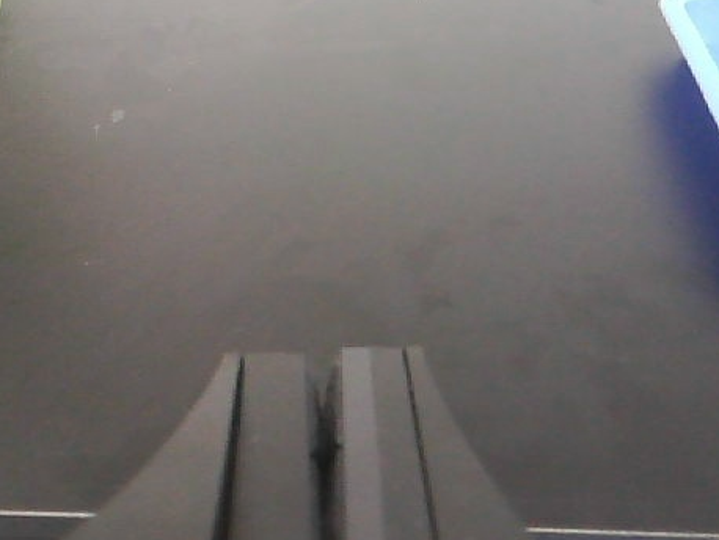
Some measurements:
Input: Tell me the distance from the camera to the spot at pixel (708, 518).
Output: The spot at pixel (708, 518) has a depth from the camera of 249mm.
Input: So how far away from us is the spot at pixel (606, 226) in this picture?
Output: As far as I can tell, the spot at pixel (606, 226) is 356mm from the camera.
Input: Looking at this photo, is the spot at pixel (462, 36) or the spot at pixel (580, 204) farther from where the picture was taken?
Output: Of the spot at pixel (462, 36) and the spot at pixel (580, 204), the more remote from the camera is the spot at pixel (462, 36).
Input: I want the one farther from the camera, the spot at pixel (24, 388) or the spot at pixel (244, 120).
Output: Seen from the camera, of the spot at pixel (24, 388) and the spot at pixel (244, 120) the further one is the spot at pixel (244, 120).
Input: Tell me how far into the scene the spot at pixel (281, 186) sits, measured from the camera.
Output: The estimated depth of the spot at pixel (281, 186) from the camera is 379mm.
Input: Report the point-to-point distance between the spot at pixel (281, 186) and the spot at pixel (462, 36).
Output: The spot at pixel (281, 186) and the spot at pixel (462, 36) sit about 206mm from each other.
